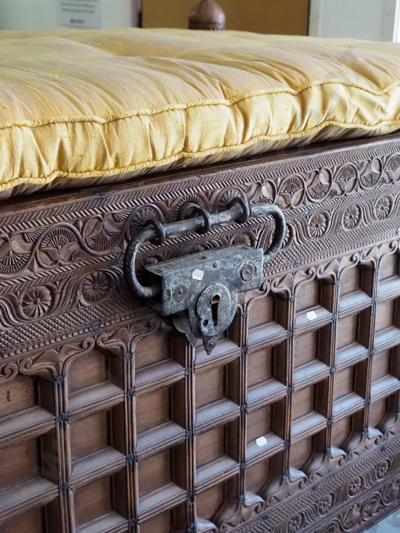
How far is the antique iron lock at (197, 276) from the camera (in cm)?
82.7
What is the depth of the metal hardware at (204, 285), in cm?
82.7
